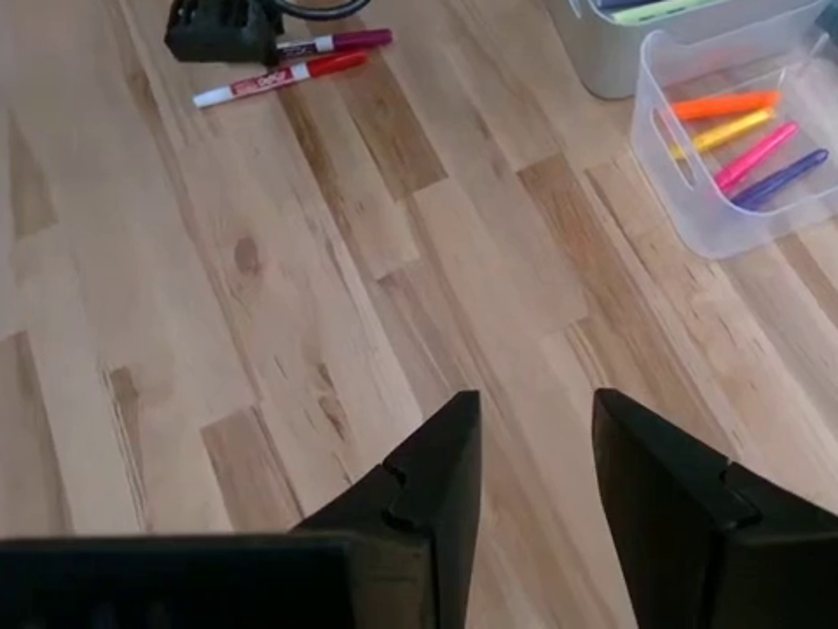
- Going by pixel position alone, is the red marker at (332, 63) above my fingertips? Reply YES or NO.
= YES
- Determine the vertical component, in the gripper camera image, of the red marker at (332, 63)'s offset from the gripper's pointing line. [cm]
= up: 8.5
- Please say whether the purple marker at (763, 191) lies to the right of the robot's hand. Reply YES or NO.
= YES
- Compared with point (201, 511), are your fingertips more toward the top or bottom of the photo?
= top
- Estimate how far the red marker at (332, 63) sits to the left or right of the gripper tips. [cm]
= left: 13.4
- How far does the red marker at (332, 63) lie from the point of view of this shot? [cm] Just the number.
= 43.9
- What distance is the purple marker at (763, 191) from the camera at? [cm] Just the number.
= 38.9
